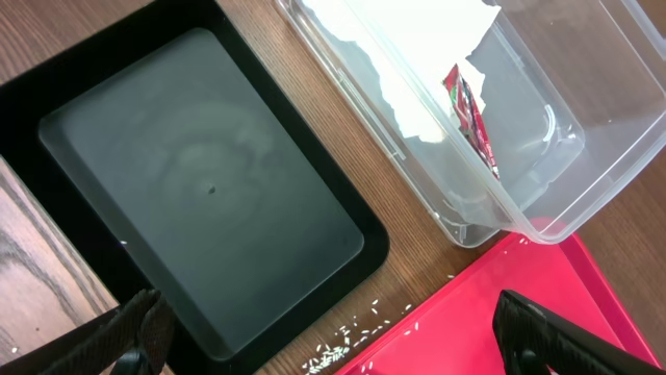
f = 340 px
<question>How far left/right must the TCP travel to sit in line with the red wrapper? Use metres. Positive means left.</question>
<answer>-0.112</answer>
<question>How far forward is the red wrapper, measured from the fingertips along where the gripper points? Use metres.</question>
<answer>0.195</answer>
<question>Is the black tray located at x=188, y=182 left or right of the robot hand?</question>
<answer>left</answer>
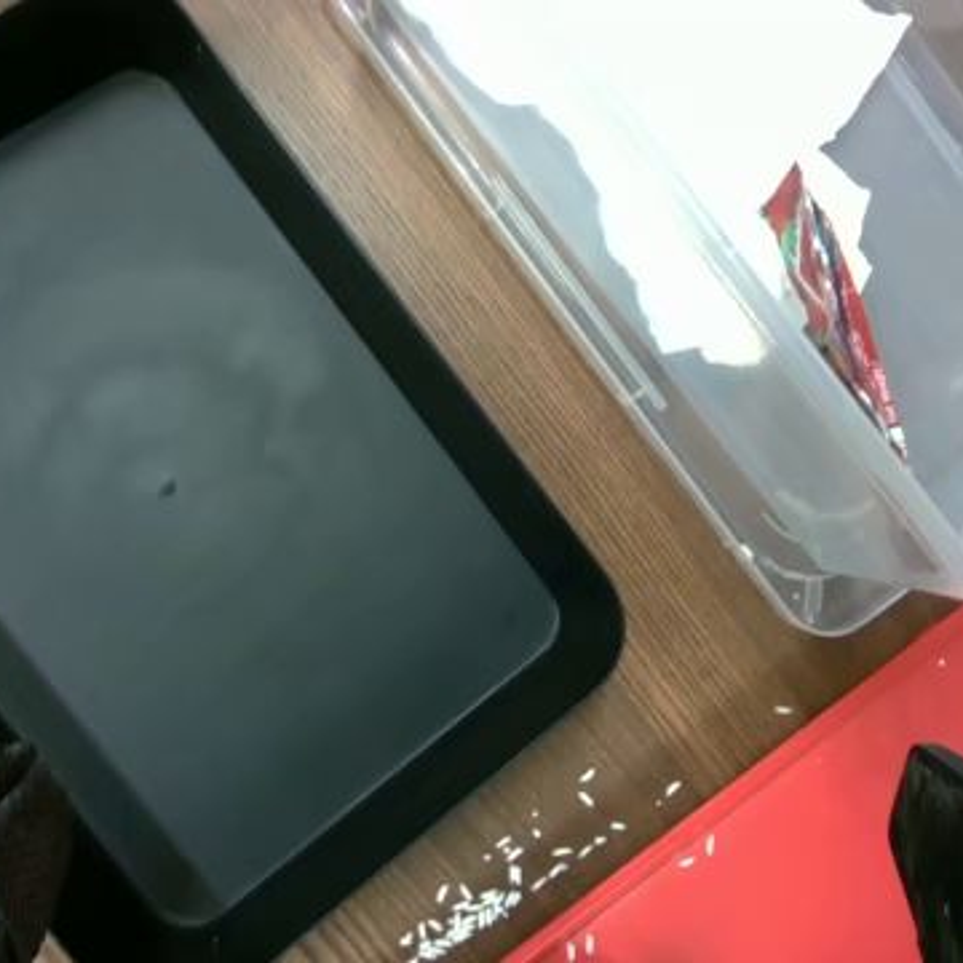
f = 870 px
<question>How far left/right must the TCP travel to sit in line with the black tray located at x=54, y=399? Use metres. Count left as positive.</question>
<answer>+0.140</answer>
<question>How far forward is the black tray, measured from the fingertips along where the gripper points? Use metres.</question>
<answer>0.197</answer>
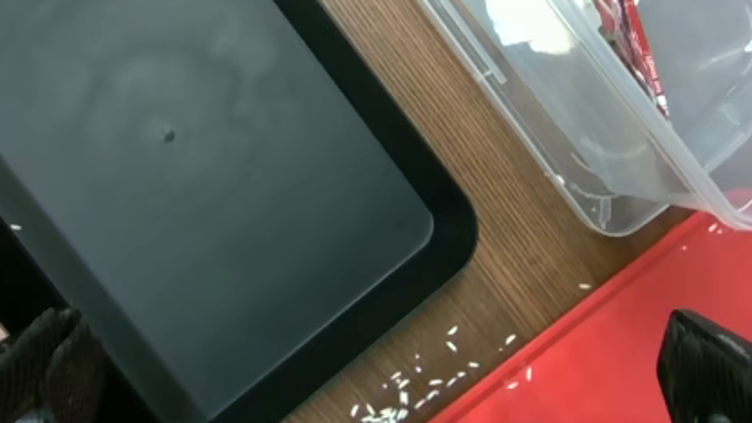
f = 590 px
<question>How far left/right must the TCP travel to sit in line with the black tray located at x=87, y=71? Use metres. Count left as positive.</question>
<answer>+0.142</answer>
<question>How far forward is the black tray, measured from the fingertips along where the gripper points? Use metres.</question>
<answer>0.198</answer>
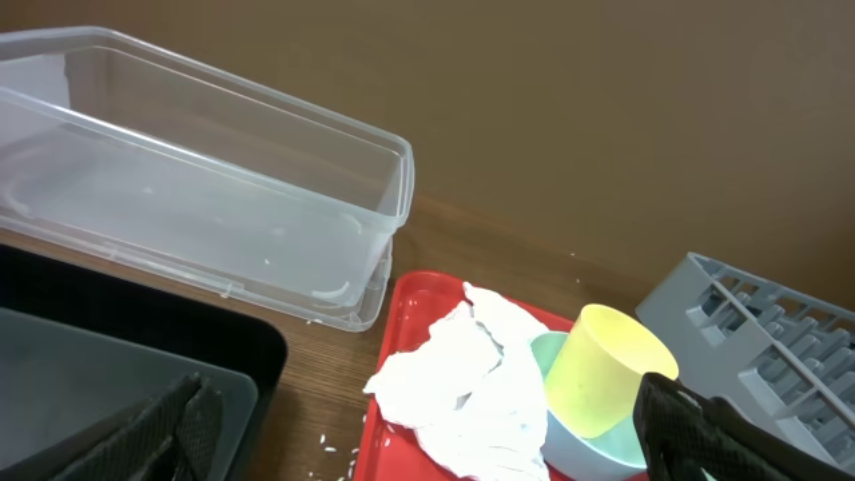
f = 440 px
<question>How far left/right must the TCP travel to sit in line with the white napkin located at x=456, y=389? Use metres. Positive means left.</question>
<answer>-0.020</answer>
<question>How far forward is the white napkin, measured from the fingertips along where the gripper points? Use metres.</question>
<answer>0.165</answer>
